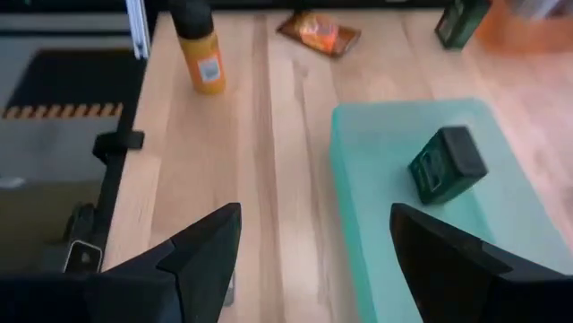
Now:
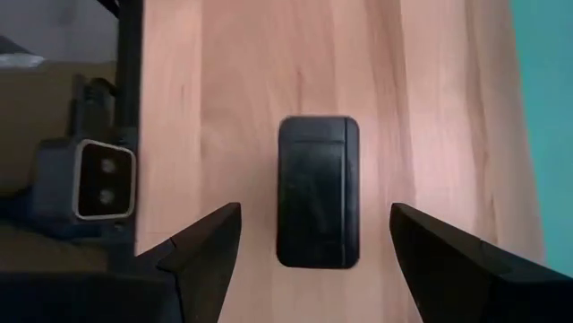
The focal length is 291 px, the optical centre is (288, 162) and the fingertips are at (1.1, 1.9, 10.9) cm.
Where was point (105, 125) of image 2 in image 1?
[86, 231]
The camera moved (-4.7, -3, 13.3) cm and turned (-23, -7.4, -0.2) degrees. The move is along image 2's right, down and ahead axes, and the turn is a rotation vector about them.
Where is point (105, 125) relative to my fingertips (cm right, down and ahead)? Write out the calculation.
Match in image 1: (86, 231)
Lens distortion: small
Without the rotation = (86, 231) rotated by (23, 7.4, 0.2) degrees = (139, 111)
Parallax in x = 139 - 105 = 34 px
Pixels from centre = 139 - 288 = -149 px
Depth = (focal length · move right - pixels from centre · move ahead) / parallax = (291 · (-4.7) - (-149) · 13.3) / 34 = (-1367.7 - (-1981.7)) / 34 = 614 / 34 = 18.1 cm
Right of the camera = (x - centre x) · depth / focal length = (105 - 288) · 18.1 / 291 = -11.4 cm
Down from the camera = (y - centre y) · depth / focal length = (125 - 162) · 18.1 / 291 = -2.3 cm
Offset = (right, down, depth) - fingertips = (-11.4, -2.3, 18.1) - (1.1, 1.9, 10.9) = (-12.5, -4.2, 7.2) cm
Between the fingers? no
